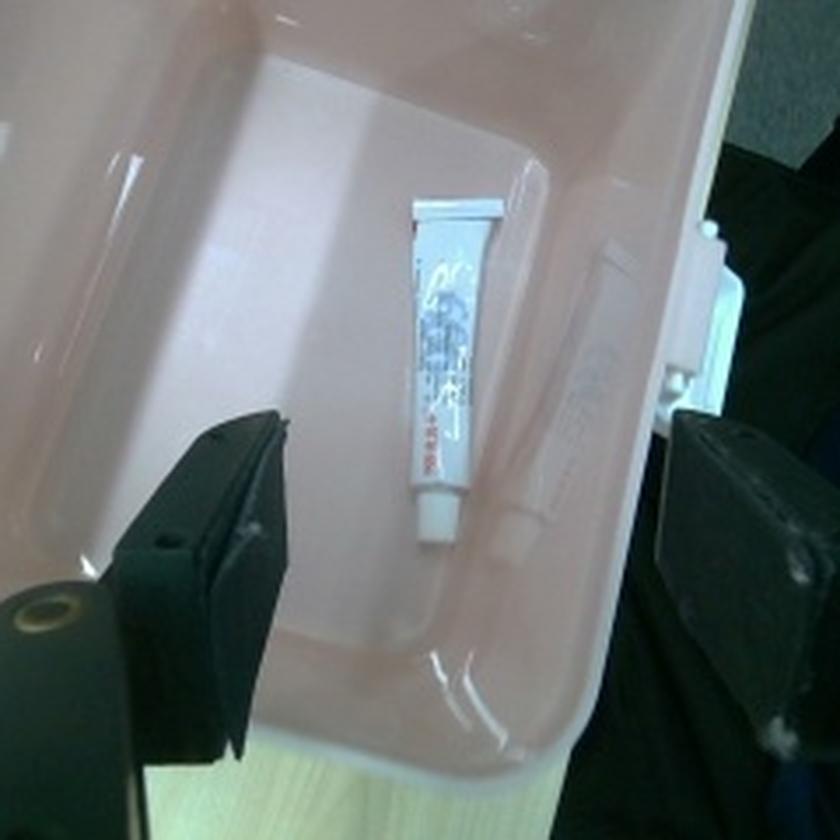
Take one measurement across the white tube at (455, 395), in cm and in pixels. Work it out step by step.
Physical span ~ 12.7 cm
Opposite edges: (454, 541), (458, 201)
Span in the image = sqrt((458 - 454)**2 + (541 - 201)**2) = 340 px
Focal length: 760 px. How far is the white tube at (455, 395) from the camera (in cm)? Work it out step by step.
Distance = focal length * physical span / span in the image = 760 * 12.7 / 340 = 28.4 cm
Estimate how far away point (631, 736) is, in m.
0.37
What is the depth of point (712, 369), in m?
0.18
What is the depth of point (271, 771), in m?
0.25
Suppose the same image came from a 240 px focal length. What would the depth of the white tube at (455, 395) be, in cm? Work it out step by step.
Distance = focal length * physical span / span in the image = 240 * 12.7 / 340 = 9.0 cm
